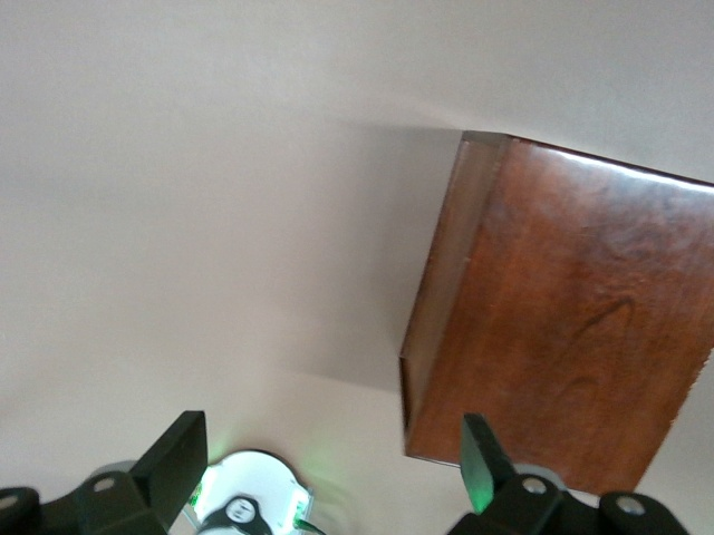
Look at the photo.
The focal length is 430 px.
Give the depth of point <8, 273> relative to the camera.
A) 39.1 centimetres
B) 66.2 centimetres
B)
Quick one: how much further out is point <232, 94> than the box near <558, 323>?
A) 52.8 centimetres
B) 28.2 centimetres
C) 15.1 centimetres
C)
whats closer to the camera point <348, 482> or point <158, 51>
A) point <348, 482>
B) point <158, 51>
B)
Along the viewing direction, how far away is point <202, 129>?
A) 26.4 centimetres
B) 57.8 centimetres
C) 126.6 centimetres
B)
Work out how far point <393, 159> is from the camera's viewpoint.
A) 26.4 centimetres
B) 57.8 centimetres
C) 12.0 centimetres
B)
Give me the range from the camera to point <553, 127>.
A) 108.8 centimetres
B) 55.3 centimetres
B)
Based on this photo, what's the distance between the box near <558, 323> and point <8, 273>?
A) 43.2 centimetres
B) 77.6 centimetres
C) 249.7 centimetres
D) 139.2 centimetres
B)
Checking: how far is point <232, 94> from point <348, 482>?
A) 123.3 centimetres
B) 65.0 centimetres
B)
